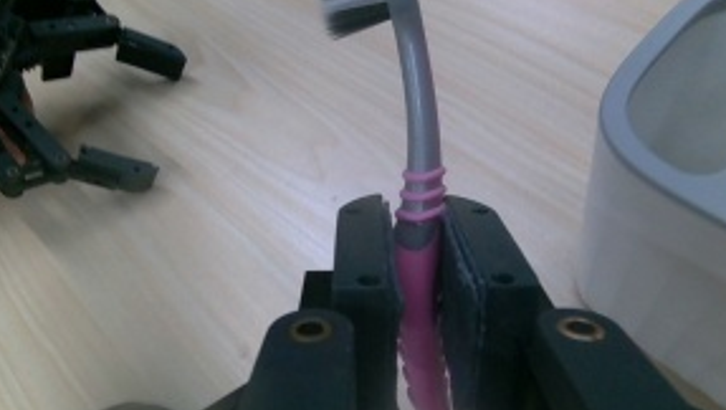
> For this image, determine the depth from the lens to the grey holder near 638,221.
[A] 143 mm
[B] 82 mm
[A]
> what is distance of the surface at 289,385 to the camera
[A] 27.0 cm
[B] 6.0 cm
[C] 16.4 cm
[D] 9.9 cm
[B]
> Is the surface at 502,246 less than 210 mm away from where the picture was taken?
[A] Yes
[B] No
[A]
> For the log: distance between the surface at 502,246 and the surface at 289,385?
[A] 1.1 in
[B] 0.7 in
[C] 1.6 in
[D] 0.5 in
[C]
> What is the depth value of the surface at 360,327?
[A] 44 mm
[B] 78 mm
[B]
